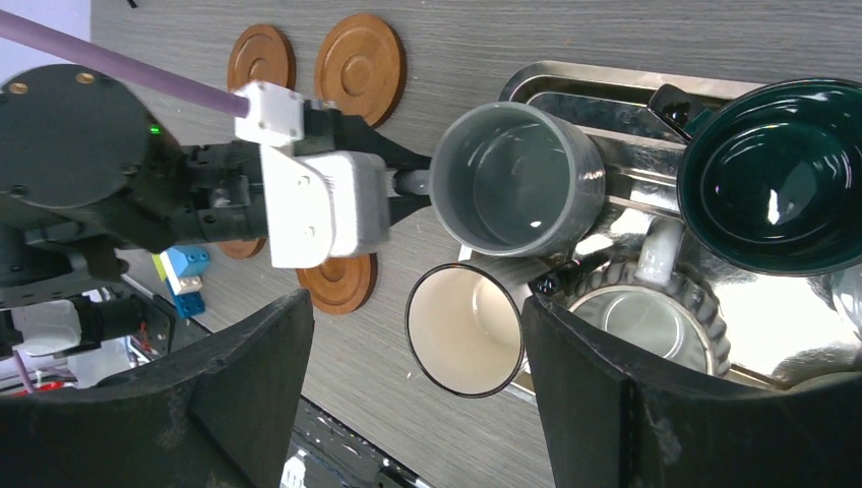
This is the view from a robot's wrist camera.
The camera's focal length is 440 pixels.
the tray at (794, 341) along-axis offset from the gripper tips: 4.5 cm
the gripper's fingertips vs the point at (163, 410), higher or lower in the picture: Higher
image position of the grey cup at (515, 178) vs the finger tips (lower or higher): Higher
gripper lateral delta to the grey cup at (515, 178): Right: 6.6 cm
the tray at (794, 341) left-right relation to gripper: Right
